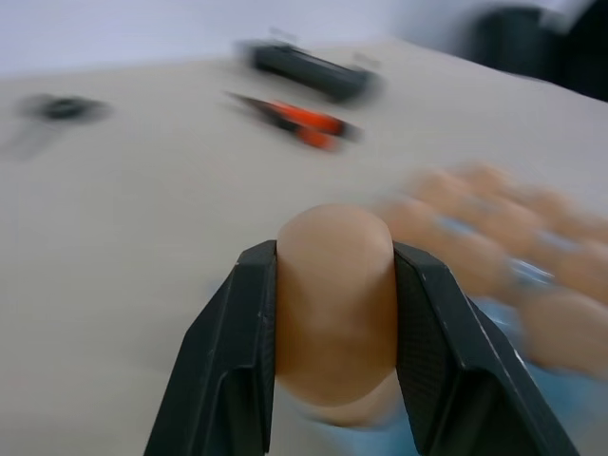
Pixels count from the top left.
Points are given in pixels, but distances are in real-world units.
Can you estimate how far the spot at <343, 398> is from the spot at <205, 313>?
About 4 cm.
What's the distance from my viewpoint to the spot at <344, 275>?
About 8 cm.
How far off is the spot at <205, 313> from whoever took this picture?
About 7 cm.
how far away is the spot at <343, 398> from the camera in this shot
About 8 cm.
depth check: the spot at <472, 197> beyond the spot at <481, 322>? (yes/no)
Yes.
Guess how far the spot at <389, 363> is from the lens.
About 9 cm.
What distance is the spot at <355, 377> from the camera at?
About 8 cm.
